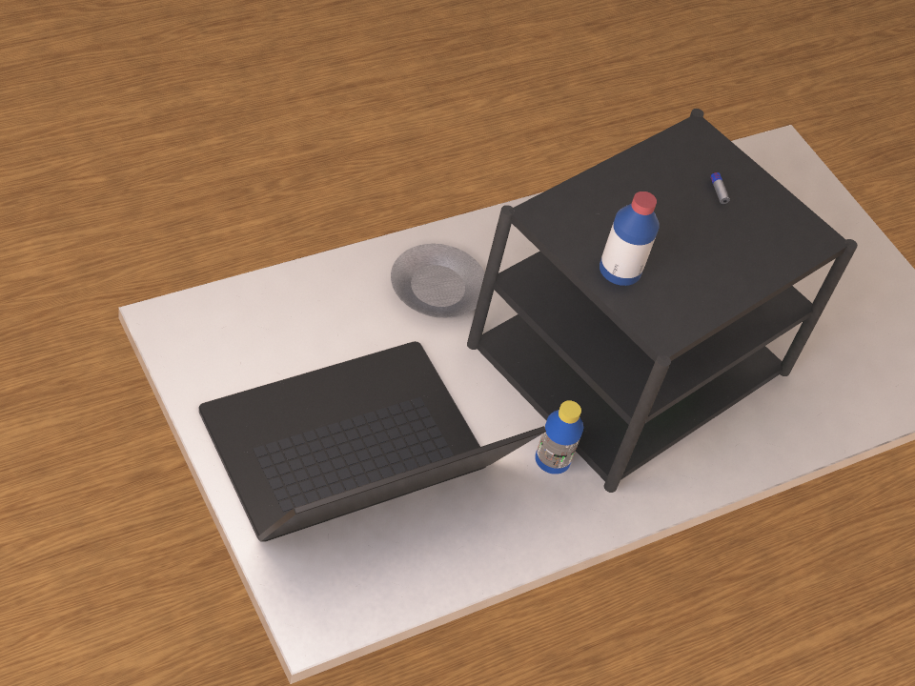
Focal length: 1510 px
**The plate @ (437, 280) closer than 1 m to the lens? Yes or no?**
No

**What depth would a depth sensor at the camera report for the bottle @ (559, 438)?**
2.12 m

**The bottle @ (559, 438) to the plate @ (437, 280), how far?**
0.39 m

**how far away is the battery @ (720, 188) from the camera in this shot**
2.15 m

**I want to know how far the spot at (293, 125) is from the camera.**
3.86 m

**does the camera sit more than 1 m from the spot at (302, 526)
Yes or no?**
Yes

